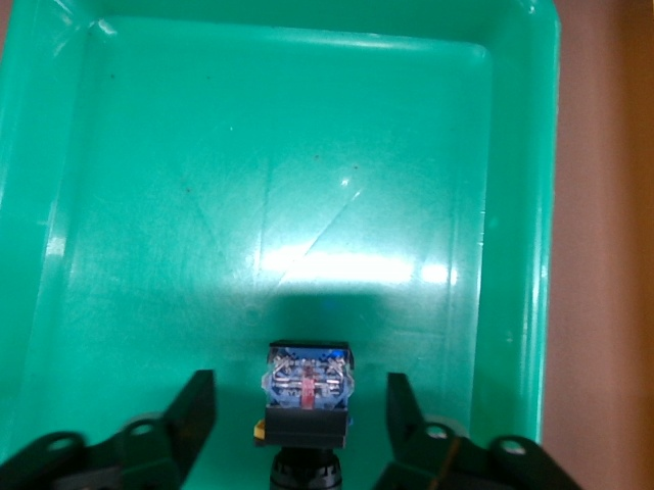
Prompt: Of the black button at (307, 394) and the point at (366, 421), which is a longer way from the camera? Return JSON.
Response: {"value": "point at (366, 421)"}

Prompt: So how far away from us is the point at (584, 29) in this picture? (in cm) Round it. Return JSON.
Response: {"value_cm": 20}

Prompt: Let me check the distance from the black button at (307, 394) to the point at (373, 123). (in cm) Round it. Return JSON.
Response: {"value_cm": 13}

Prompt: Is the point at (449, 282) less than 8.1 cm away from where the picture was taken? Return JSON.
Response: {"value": false}

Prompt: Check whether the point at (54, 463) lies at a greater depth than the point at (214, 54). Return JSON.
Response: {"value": false}

